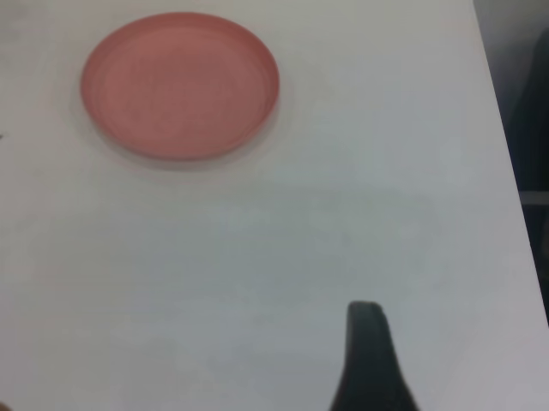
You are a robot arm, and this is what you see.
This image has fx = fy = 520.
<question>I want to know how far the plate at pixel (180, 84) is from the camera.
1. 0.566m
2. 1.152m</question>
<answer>1. 0.566m</answer>
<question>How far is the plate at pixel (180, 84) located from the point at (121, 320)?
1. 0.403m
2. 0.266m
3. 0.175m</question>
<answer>2. 0.266m</answer>
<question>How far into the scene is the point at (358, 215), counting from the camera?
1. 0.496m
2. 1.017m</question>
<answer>1. 0.496m</answer>
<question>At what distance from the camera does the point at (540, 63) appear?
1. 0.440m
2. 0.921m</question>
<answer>2. 0.921m</answer>
